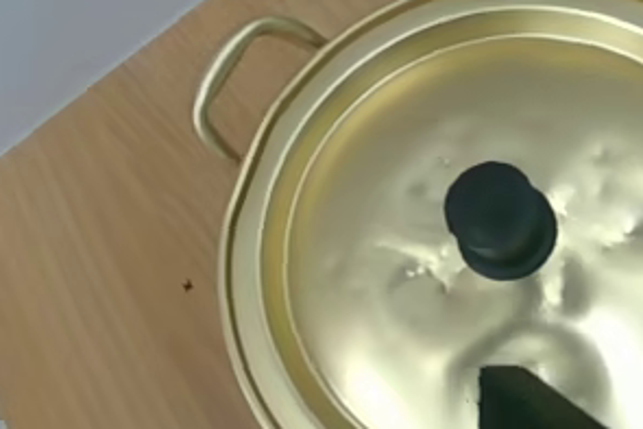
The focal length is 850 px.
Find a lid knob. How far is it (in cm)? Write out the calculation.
Location: (502, 225)
Opposite edges: (458, 243), (543, 198)
Size in pixels = √((543 - 458)² + (243 - 198)²) = 96 px
Physical size ≈ 2.4 cm
Distance from the camera = focal length · physical size / size in pixels = 850 · 2.4 / 96 = 21.2 cm
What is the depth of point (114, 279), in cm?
36.2
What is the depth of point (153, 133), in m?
0.38
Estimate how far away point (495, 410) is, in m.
0.11
